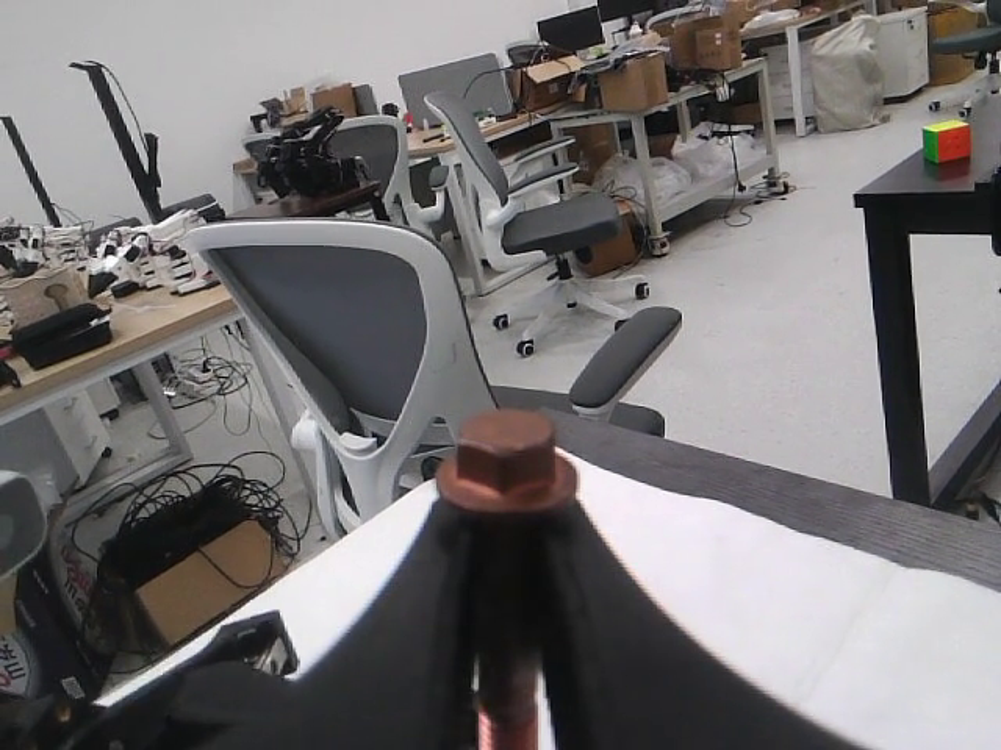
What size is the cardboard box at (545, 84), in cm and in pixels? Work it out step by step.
Physical size: about 28.4 cm
Endpoints: (511, 94), (572, 77)
Apparent size = sqrt((572 - 511)^2 + (94 - 77)^2) = 63 px
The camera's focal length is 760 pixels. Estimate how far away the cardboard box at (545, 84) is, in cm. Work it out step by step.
Distance = focal length * physical size / apparent size = 760 * 28.4 / 63 = 342.6 cm
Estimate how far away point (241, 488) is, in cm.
205.1
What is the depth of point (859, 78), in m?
4.599
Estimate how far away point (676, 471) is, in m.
0.671
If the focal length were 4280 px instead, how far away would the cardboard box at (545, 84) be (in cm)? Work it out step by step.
Distance = focal length * physical size / apparent size = 4280 * 28.4 / 63 = 1929.4 cm
